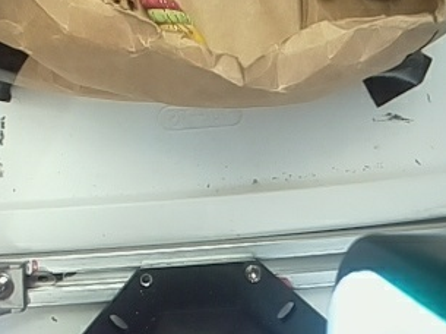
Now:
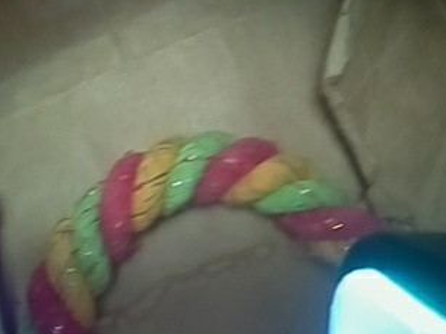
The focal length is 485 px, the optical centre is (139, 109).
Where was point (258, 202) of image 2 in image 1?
out of view
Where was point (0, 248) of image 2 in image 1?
out of view
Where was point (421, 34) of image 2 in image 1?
out of view
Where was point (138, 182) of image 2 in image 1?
out of view
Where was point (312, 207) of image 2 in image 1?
out of view
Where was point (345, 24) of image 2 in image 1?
out of view
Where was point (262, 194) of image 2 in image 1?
out of view
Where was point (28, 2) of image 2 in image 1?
out of view
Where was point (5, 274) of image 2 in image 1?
out of view
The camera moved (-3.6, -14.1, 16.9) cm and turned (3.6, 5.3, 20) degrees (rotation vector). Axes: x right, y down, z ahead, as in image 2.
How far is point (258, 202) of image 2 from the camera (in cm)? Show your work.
Same point in image 1: out of view, so can't triangulate
Depth by eye ≈ 12.0 cm
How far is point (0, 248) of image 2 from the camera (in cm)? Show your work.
Same point in image 1: out of view, so can't triangulate
Depth by eye ≈ 12.8 cm
